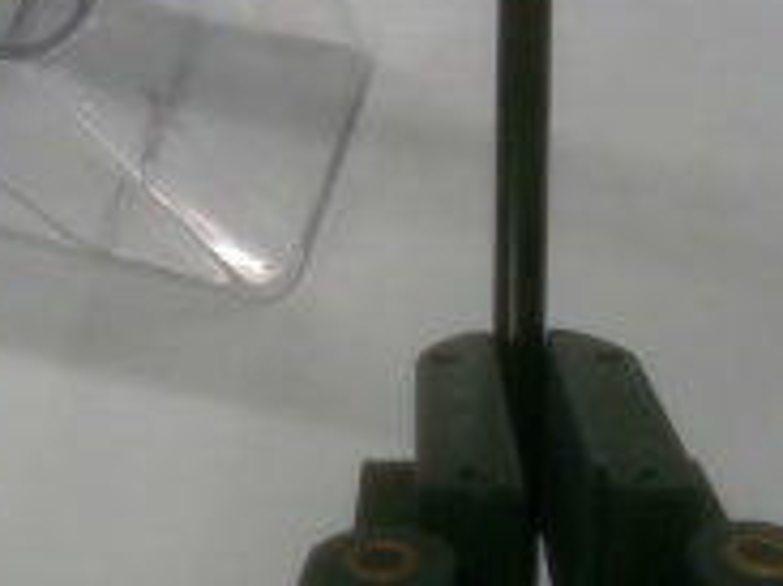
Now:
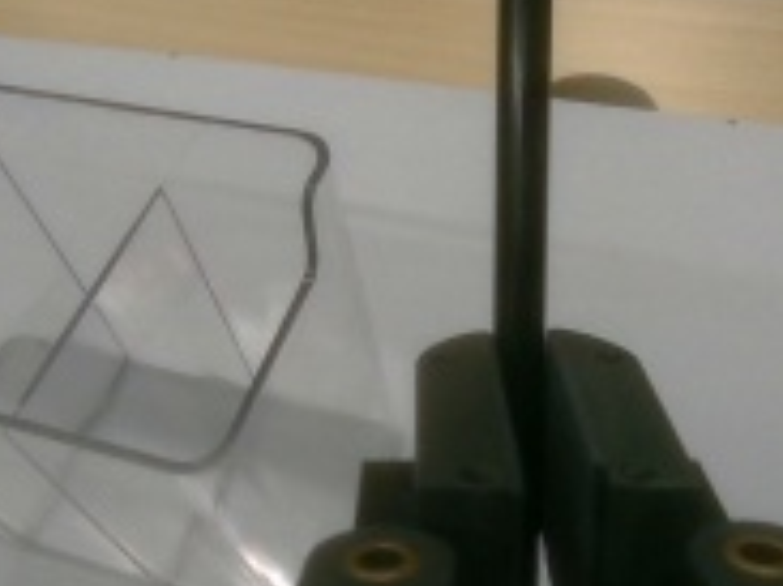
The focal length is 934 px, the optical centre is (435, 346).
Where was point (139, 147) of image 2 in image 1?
out of view
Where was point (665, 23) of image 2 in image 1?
out of view
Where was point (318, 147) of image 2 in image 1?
out of view
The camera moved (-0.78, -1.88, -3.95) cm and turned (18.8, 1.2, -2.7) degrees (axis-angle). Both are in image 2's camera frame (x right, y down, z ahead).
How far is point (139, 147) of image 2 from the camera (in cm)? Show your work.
In image 1: out of view, so can't triangulate
Depth ≈ 18.1 cm
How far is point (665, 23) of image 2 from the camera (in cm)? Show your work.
In image 1: out of view, so can't triangulate
Depth ≈ 35.8 cm
